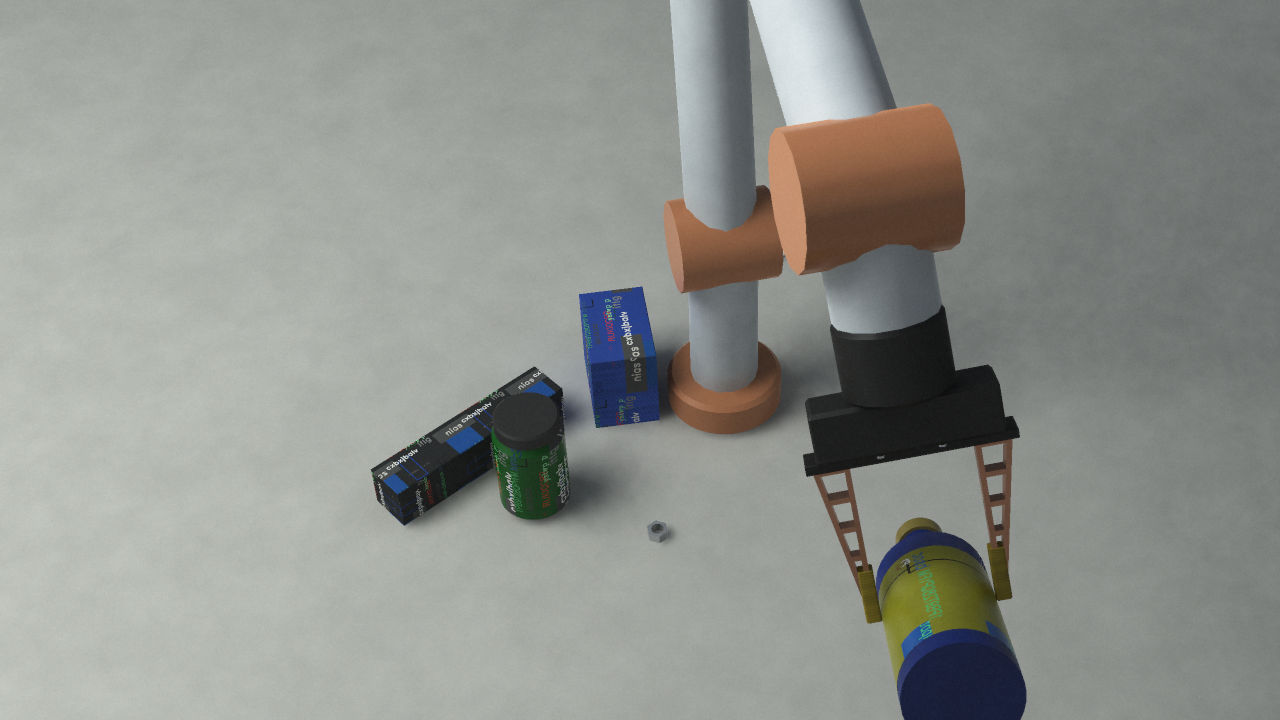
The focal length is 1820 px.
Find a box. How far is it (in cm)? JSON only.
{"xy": [619, 357], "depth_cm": 157.9}
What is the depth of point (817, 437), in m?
0.99
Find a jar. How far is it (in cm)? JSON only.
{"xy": [530, 456], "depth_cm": 149.8}
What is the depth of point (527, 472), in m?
1.51
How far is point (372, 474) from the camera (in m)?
1.56
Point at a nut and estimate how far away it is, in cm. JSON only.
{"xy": [656, 527], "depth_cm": 154.3}
